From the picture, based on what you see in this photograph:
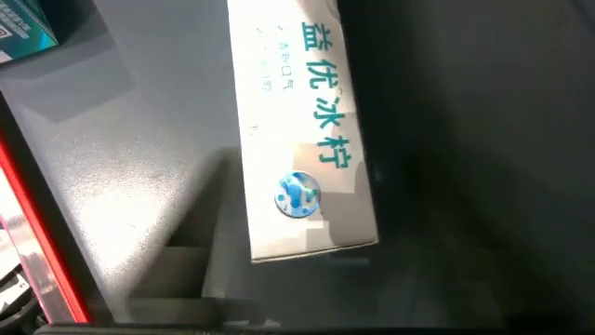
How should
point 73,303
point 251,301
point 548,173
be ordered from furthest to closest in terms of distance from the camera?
point 548,173 > point 73,303 > point 251,301

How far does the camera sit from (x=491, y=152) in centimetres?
15.5

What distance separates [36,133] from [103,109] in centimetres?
3.0

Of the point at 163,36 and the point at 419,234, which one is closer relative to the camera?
the point at 419,234

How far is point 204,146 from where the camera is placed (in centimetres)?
14.1

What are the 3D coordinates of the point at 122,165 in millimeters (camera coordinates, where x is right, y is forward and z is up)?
(-74, 137, 3)

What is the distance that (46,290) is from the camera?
0.131 meters

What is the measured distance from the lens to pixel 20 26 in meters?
0.124

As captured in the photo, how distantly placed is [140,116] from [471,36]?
0.585ft

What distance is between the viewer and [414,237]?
0.354ft

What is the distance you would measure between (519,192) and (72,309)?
21.3 centimetres

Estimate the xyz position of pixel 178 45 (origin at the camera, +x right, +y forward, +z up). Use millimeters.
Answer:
(-54, 149, 63)

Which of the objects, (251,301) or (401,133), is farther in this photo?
(401,133)

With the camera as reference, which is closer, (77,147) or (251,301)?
(251,301)

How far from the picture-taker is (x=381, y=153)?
0.149 m

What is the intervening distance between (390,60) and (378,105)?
2.6cm

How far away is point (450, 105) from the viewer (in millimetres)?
156

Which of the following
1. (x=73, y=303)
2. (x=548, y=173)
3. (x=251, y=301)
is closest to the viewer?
(x=251, y=301)

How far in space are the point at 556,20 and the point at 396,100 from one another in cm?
11.4

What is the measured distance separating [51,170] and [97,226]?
0.105ft

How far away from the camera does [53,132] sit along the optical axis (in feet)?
0.452

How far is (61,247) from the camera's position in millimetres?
132

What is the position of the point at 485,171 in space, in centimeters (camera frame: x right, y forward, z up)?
(10.1, 15.3, 0.1)
